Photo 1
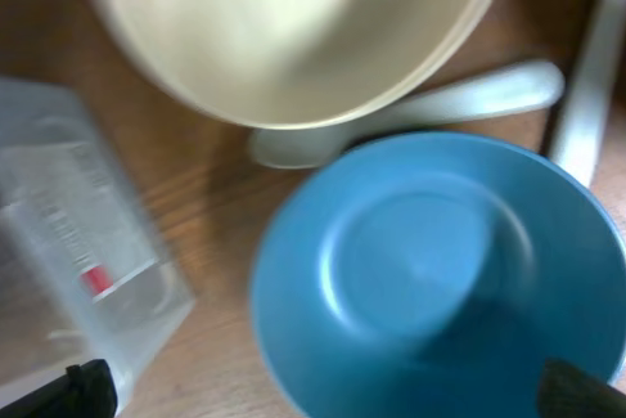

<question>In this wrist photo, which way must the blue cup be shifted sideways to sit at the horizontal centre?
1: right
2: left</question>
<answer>2</answer>
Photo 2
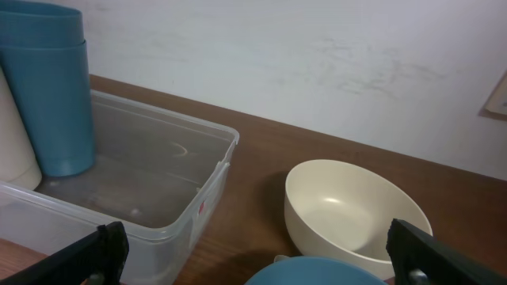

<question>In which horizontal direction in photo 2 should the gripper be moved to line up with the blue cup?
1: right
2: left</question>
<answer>2</answer>
